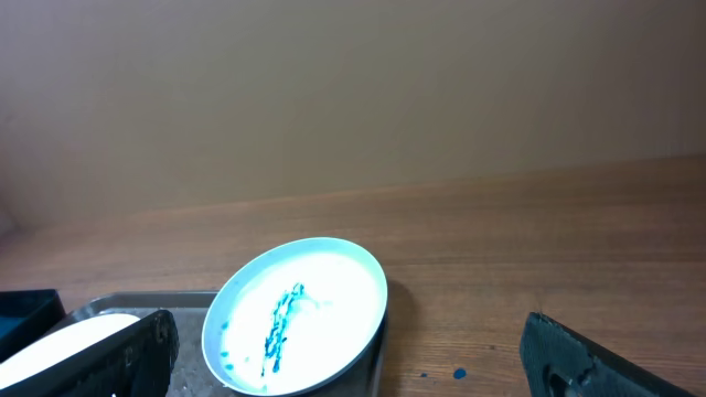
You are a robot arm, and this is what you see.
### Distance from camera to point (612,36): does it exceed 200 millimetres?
Yes.

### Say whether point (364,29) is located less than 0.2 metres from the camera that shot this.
No.

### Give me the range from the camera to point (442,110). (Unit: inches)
22.1

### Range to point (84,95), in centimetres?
66.3

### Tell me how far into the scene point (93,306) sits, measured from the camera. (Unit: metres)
0.456

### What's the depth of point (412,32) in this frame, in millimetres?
517

